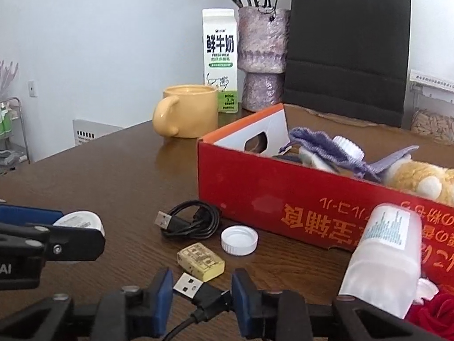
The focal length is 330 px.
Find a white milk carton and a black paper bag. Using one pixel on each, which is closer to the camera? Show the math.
White milk carton: at (219, 55), depth ~ 65.1 cm
Black paper bag: at (350, 42), depth ~ 53.6 cm
Depths: 53.6 < 65.1
Closer to the camera: black paper bag
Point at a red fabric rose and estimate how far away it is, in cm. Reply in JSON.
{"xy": [447, 317], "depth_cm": 14.8}
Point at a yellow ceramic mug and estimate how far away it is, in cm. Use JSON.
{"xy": [188, 112], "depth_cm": 51.8}
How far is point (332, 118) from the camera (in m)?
0.42
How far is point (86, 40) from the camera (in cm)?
110.2
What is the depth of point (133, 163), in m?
0.45
